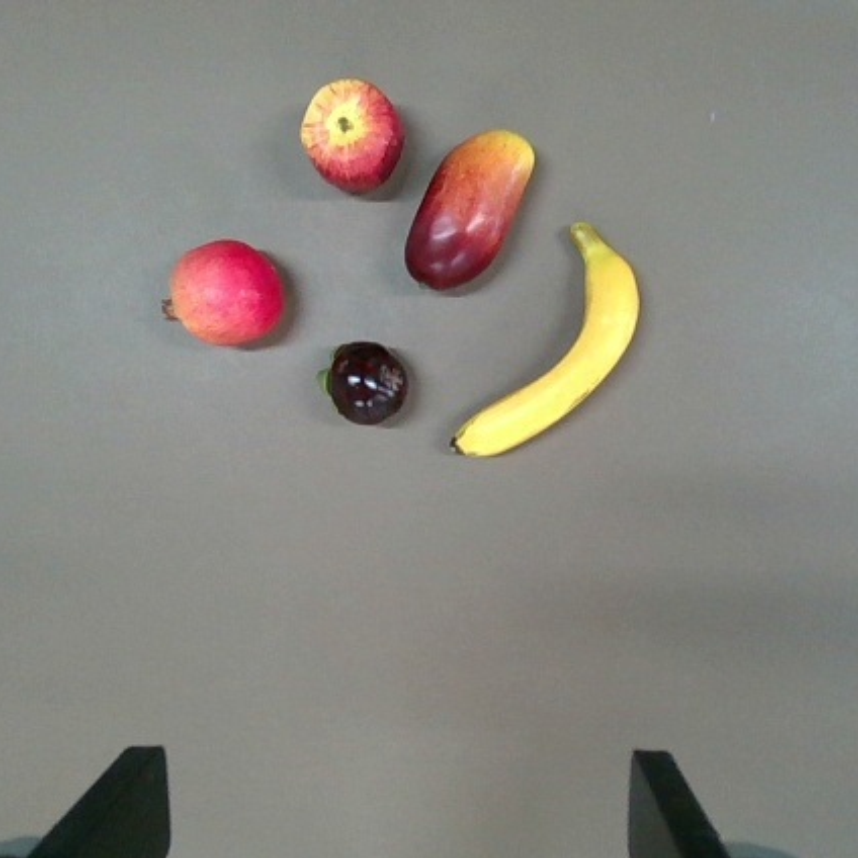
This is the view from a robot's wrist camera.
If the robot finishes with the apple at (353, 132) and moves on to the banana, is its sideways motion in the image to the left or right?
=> right
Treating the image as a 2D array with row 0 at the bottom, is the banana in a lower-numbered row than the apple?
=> yes
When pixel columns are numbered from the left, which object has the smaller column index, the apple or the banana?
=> the apple
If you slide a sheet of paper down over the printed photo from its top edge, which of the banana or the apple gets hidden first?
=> the apple
